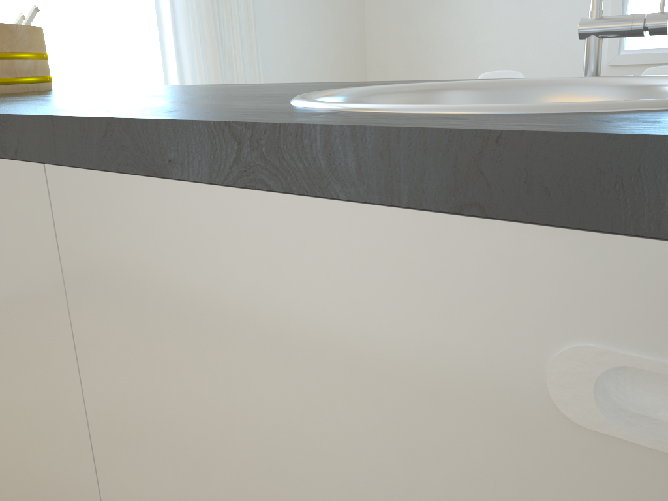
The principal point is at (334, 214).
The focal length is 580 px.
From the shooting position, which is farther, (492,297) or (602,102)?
(602,102)

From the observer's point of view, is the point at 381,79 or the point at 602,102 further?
the point at 381,79

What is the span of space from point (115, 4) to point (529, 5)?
2.70 m

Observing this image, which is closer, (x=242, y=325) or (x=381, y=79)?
(x=242, y=325)

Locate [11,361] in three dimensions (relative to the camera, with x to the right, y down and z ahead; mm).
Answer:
(-349, 159, 624)

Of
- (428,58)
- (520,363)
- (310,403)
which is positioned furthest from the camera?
(428,58)

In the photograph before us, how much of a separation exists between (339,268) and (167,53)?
10.3 ft

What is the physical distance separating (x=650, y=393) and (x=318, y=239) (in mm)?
178

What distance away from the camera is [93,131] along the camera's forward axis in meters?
0.43

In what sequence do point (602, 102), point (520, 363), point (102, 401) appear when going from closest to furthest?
point (520, 363)
point (602, 102)
point (102, 401)

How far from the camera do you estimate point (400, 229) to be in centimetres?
29

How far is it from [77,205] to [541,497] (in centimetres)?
39

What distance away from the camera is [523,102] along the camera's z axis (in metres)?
0.68

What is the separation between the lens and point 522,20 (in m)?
4.05

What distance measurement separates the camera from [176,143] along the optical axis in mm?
380

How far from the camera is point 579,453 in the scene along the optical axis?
0.26 metres

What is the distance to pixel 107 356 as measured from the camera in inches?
19.6

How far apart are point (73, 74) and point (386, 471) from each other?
3.01 m

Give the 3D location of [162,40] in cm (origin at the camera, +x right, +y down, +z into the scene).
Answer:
(-94, -95, 316)

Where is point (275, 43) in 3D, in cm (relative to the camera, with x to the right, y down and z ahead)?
(-40, -116, 393)

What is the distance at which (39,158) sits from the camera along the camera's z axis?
490mm

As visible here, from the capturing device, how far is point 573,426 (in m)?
0.26

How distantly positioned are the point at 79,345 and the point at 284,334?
26 centimetres
